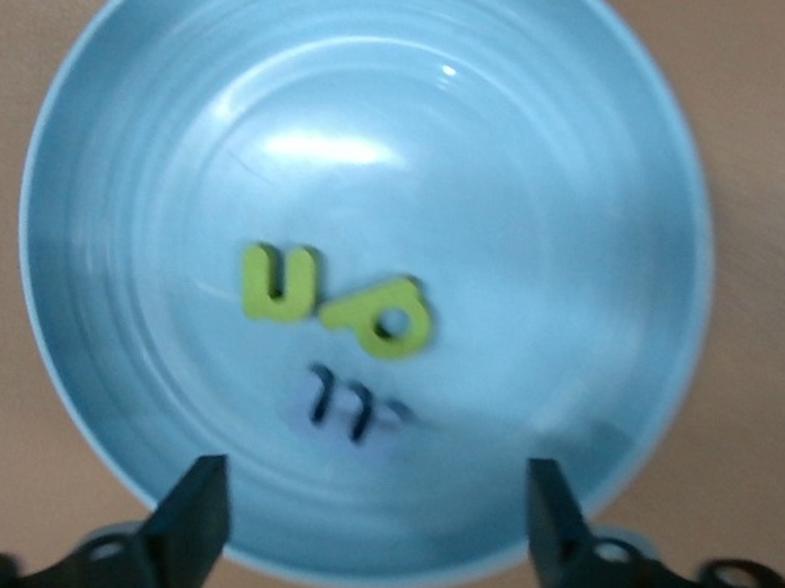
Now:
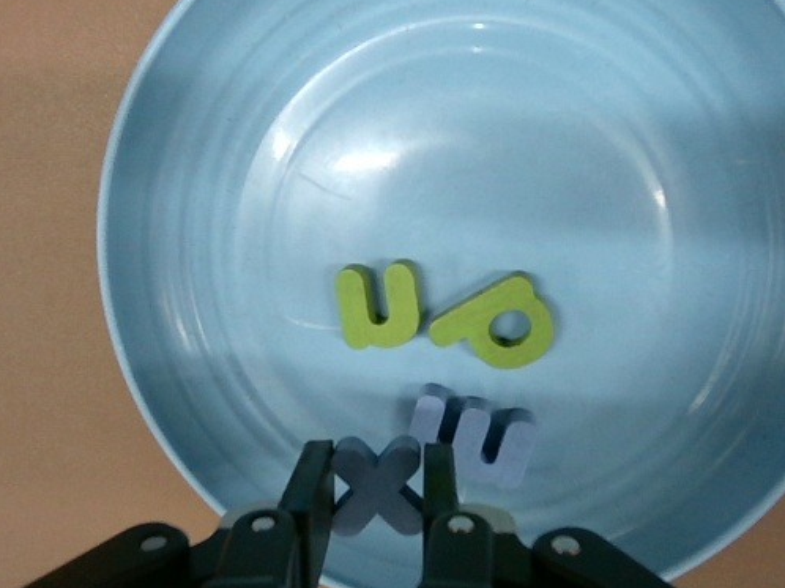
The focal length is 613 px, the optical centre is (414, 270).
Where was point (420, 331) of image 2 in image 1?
[312, 313]
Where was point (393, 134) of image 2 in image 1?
[319, 133]
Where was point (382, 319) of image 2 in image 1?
[280, 296]
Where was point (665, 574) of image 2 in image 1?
[488, 563]
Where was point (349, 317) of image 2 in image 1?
[250, 290]
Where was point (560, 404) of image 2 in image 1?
[428, 401]
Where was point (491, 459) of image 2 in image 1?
[360, 442]
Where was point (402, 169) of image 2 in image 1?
[322, 165]
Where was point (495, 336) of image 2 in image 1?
[378, 329]
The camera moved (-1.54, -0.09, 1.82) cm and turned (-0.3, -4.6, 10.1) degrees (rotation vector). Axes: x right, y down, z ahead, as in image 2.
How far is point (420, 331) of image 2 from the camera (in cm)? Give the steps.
Match in image 1: (312, 313)
Lens distortion: small
With the camera's turn undone = (312, 313) rotated by (0.3, 4.6, -10.1) degrees = (371, 322)
Parallax in x = 371 - 420 = -49 px
Pixels from centre = 371 - 414 = -43 px
Depth = (focal length * move right - pixels from centre * move ahead) / parallax = (613 * (-1.54) - (-43) * 1.82) / (-49) = (-944.02 - (-78.26)) / (-49) = -865.76 / (-49) = 17.7 cm
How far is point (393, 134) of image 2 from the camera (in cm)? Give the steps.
Match in image 1: (319, 133)
Lens distortion: small
With the camera's turn undone = (319, 133) rotated by (0.3, 4.6, -10.1) degrees = (346, 145)
Parallax in x = 346 - 393 = -47 px
Pixels from centre = 346 - 414 = -68 px
Depth = (focal length * move right - pixels from centre * move ahead) / parallax = (613 * (-1.54) - (-68) * 1.82) / (-47) = (-944.02 - (-123.76)) / (-47) = -820.26 / (-47) = 17.5 cm
